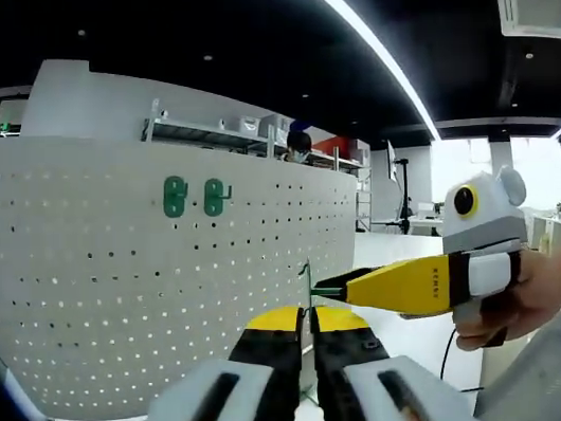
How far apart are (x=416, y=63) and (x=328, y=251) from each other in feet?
10.65

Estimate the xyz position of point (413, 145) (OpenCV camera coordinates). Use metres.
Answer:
(3.400, -1.673, 4.871)

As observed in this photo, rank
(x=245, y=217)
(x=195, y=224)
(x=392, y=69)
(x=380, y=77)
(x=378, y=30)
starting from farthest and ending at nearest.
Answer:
(x=380, y=77)
(x=392, y=69)
(x=378, y=30)
(x=245, y=217)
(x=195, y=224)

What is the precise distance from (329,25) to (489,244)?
258.5 cm

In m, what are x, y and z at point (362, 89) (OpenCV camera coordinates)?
(1.269, -1.930, 3.015)

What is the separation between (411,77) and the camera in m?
2.54

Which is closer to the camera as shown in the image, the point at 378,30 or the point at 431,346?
the point at 431,346

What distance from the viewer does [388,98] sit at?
3.22 metres

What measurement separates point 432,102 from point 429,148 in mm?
1819

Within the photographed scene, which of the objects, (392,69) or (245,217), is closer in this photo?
(245,217)

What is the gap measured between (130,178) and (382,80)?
11.768ft

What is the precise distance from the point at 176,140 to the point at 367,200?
3.86 m

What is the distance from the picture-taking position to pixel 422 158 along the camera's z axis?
4.71m

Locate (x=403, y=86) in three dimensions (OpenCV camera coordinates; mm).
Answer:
(1615, -1666, 2322)

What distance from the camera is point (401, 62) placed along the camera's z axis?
2.24m

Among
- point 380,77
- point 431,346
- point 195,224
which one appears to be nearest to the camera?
point 195,224

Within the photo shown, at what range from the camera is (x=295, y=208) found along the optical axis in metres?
0.36

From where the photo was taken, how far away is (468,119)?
330.1 cm

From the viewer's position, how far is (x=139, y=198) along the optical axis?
0.663 ft

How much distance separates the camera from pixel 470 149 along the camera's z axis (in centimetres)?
377.5

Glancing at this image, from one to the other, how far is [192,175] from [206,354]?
0.791 feet

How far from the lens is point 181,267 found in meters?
0.24

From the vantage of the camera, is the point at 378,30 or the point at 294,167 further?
the point at 378,30
